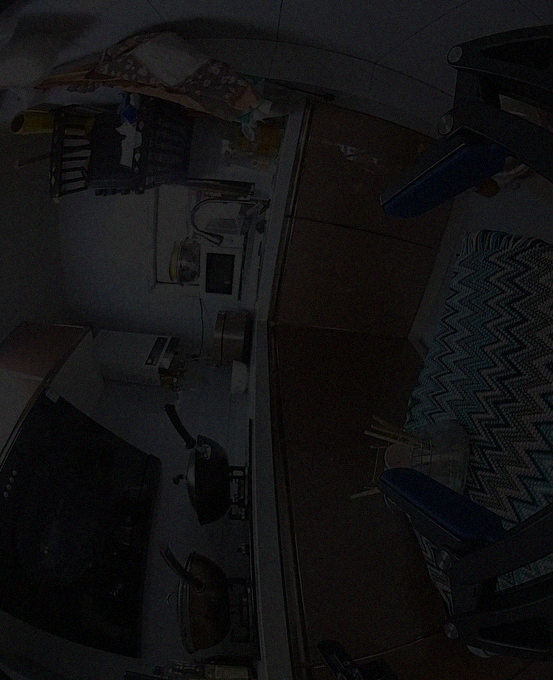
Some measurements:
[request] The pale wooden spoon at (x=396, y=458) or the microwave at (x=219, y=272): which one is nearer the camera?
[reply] pale wooden spoon
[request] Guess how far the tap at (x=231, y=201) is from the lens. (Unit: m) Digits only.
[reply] 1.32
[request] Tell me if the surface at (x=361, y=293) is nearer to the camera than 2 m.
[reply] Yes
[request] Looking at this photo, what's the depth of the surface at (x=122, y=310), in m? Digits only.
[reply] 1.78
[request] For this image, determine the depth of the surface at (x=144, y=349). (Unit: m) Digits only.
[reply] 1.62
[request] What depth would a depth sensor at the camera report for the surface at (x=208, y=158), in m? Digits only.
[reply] 1.31
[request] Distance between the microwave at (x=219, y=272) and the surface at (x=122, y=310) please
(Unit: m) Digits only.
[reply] 0.74
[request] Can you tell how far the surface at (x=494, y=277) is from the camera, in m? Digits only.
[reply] 0.38
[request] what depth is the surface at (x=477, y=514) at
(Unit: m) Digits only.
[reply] 0.07
